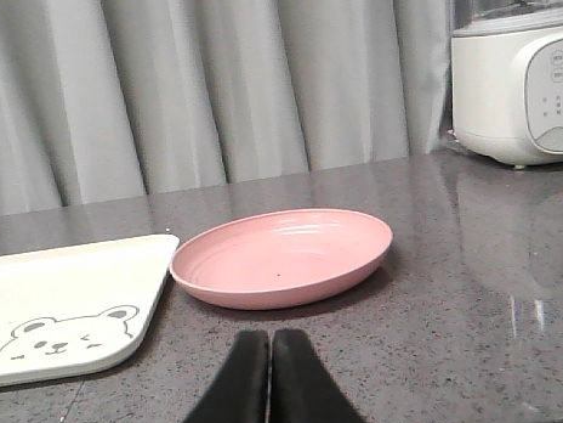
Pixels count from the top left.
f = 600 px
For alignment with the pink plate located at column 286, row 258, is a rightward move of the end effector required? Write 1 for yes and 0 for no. 1
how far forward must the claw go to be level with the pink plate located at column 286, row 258 I'd say 41.5 cm.
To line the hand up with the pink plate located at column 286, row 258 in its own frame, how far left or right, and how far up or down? Move the gripper 1.9 cm to the right and 16.1 cm down.
